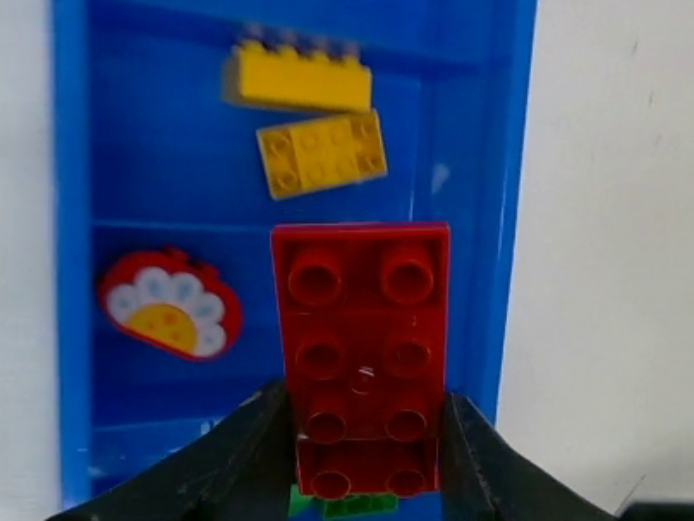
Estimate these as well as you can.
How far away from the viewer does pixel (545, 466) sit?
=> about 465 mm
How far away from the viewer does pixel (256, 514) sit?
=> about 103 mm
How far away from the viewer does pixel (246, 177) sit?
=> about 344 mm
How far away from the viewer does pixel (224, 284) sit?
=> about 312 mm
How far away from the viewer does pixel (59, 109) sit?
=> about 235 mm
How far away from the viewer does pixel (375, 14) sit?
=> about 365 mm
